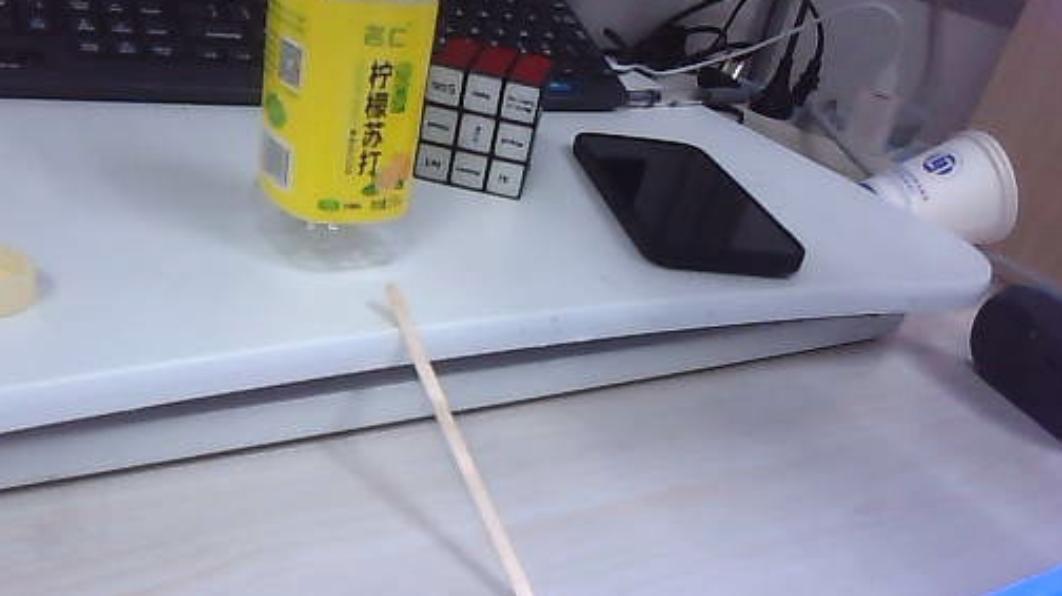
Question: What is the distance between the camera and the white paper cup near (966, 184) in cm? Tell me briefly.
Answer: 58.8 cm or so.

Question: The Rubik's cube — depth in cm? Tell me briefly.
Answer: Maybe 46.5 cm.

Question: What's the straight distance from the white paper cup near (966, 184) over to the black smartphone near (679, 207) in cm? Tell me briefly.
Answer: About 23.3 cm apart.

